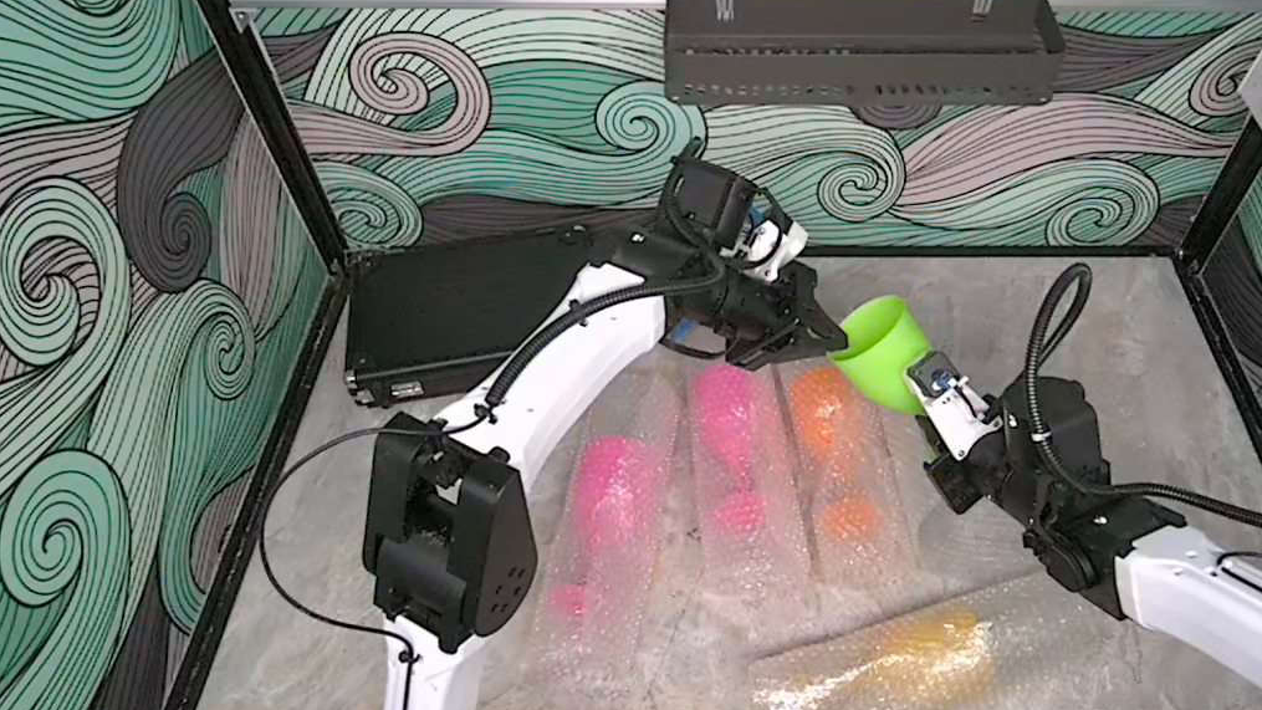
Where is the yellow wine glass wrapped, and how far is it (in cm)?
(949, 654), 79.4 cm
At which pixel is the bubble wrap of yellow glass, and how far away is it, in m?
(1020, 672), 0.803 m
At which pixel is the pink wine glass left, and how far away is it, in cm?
(618, 476), 91.5 cm
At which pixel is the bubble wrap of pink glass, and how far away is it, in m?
(606, 602), 0.845 m
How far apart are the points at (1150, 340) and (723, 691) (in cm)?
69.6
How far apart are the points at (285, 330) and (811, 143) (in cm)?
71.1
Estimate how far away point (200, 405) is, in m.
0.974
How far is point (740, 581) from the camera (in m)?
0.928
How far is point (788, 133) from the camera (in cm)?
113.2
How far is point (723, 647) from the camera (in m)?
0.889
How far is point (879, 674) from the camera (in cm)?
78.6
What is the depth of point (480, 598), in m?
0.533
